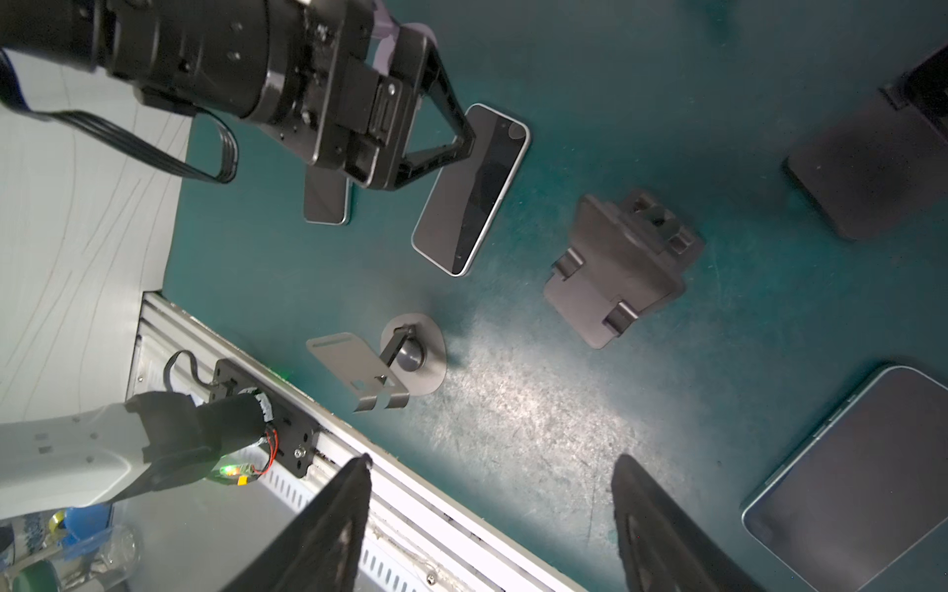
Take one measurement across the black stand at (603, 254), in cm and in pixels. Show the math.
Real size ≈ 6.8 cm
Edges: (571, 226), (661, 306)
Size in pixels = √((661 - 571)² + (306 - 226)²) = 120 px
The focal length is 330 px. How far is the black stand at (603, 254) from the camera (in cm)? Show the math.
Depth = focal length · real size / size in pixels = 330 · 6.8 / 120 = 18.7 cm
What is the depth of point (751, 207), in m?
0.246
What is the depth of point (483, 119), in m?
0.321
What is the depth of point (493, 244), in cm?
32.3
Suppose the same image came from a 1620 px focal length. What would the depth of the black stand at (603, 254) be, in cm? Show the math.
Depth = focal length · real size / size in pixels = 1620 · 6.8 / 120 = 91.8 cm
